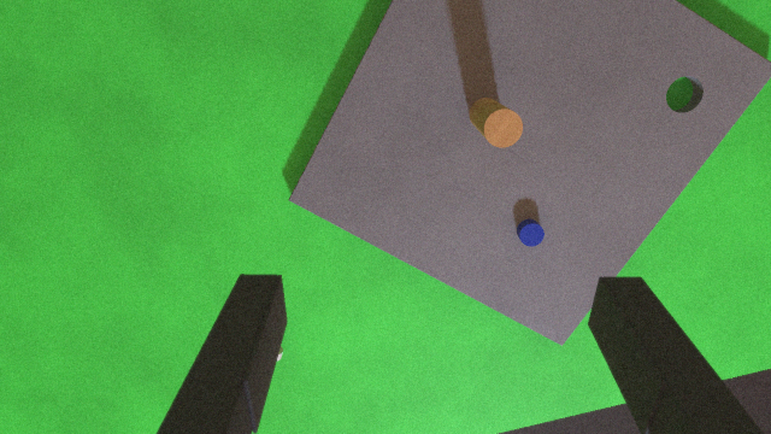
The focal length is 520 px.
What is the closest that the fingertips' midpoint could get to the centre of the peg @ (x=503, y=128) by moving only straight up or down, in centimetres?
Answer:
3.8
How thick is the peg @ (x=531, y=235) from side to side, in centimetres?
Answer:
1.1
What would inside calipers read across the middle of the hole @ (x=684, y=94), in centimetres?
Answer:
1.6
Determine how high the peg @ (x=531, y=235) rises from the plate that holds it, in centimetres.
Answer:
0.7
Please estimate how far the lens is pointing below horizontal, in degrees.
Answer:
72
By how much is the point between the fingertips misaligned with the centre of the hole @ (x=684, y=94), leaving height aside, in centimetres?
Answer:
11.8
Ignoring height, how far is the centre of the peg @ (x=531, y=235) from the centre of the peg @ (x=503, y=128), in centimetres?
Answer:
5.9
